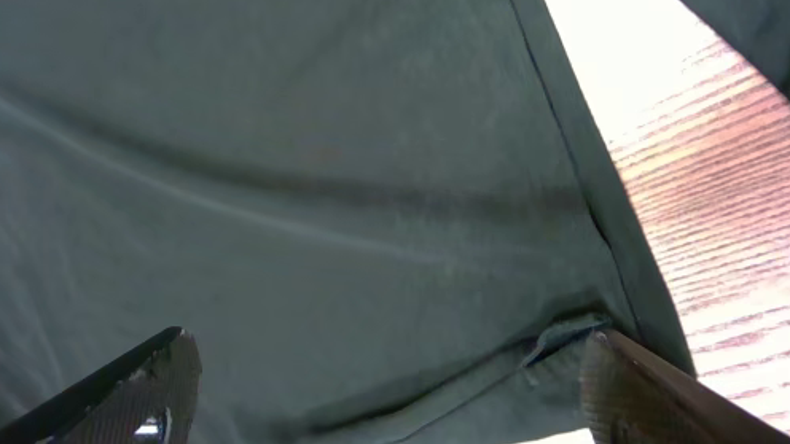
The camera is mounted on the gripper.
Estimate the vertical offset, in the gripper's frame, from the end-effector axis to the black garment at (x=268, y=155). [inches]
1.5 inches down
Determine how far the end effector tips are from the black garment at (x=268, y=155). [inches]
7.9 inches
